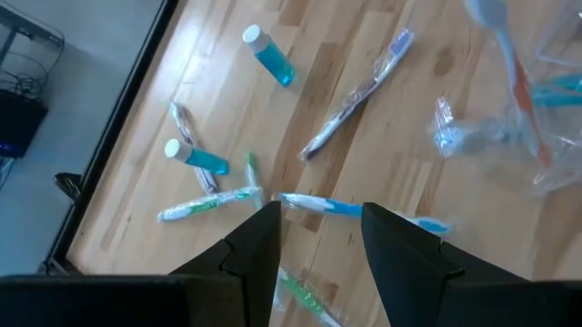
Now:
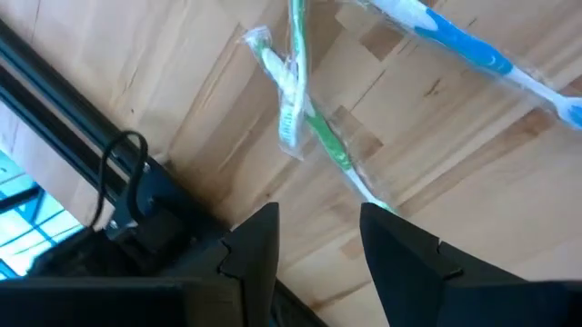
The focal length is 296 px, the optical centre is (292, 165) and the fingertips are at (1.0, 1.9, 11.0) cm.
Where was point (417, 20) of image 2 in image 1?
[324, 206]
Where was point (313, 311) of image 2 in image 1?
out of view
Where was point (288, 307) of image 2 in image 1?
out of view
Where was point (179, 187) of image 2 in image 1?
out of view
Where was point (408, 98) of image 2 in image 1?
[340, 249]
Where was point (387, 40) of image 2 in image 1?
[315, 220]
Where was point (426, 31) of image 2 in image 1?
[330, 209]
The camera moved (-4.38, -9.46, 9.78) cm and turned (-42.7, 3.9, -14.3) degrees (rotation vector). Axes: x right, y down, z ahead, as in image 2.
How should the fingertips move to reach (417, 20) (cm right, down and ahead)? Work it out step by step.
Match in image 1: (324, 206)
Lens distortion: small
Without the rotation = (324, 206) rotated by (42.7, -3.9, 14.3) degrees = (326, -31)
Parallax in x = 326 - 417 = -91 px
Pixels from centre = 326 - 292 = 34 px
Depth = (focal length · move right - pixels from centre · move ahead) / parallax = (296 · (-4.38) - 34 · 9.78) / (-91) = (-1296.48 - 332.52) / (-91) = -1629 / (-91) = 17.9 cm
Right of the camera ≈ 7.7 cm
Down from the camera ≈ -8.9 cm
From the fingertips = (right, down, depth) - fingertips = (7.7, -8.9, 17.9) - (1.0, 1.9, 11.0) = (6.7, -10.8, 6.9) cm
Would the fingertips close on that exact spot? no
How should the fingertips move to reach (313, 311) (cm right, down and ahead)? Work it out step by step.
Match in image 1: out of view, so can't triangulate
Depth by eye ≈ 30.5 cm
Right of the camera ≈ 2.1 cm
Down from the camera ≈ 15.2 cm
From the fingertips = (right, down, depth) - fingertips = (2.1, 15.2, 30.5) - (1.0, 1.9, 11.0) = (1.1, 13.3, 19.5) cm
Would the fingertips close on that exact spot? no
